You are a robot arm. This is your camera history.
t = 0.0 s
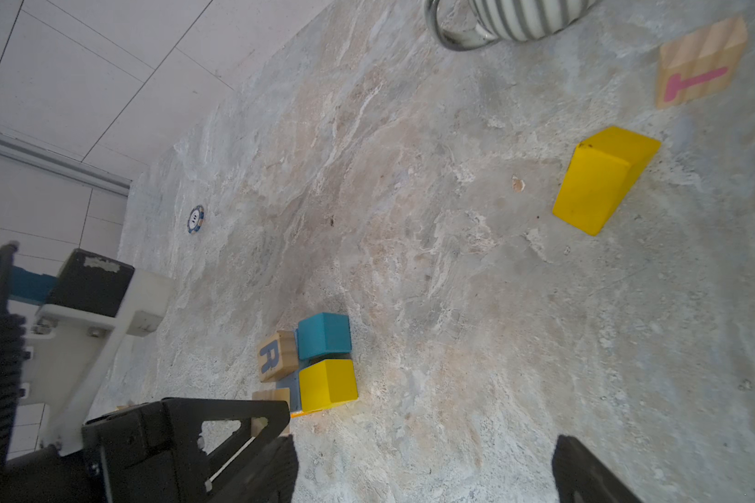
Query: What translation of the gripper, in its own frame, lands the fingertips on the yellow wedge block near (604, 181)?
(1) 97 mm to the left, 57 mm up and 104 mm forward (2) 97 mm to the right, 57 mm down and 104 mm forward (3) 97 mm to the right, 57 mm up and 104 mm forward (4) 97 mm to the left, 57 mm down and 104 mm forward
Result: 3
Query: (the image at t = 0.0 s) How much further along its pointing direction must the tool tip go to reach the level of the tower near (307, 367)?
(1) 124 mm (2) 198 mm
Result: 1
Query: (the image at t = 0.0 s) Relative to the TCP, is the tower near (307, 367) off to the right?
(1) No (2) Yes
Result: 1
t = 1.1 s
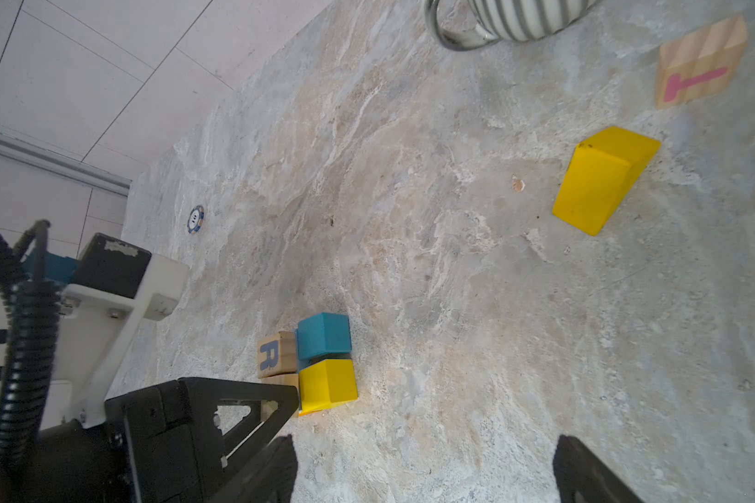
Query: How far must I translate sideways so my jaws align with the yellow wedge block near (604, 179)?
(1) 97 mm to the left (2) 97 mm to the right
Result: 2
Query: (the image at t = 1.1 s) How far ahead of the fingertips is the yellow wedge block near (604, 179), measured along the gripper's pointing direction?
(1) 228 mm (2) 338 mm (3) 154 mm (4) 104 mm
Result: 4
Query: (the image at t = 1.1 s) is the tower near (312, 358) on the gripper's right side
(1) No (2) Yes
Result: 1
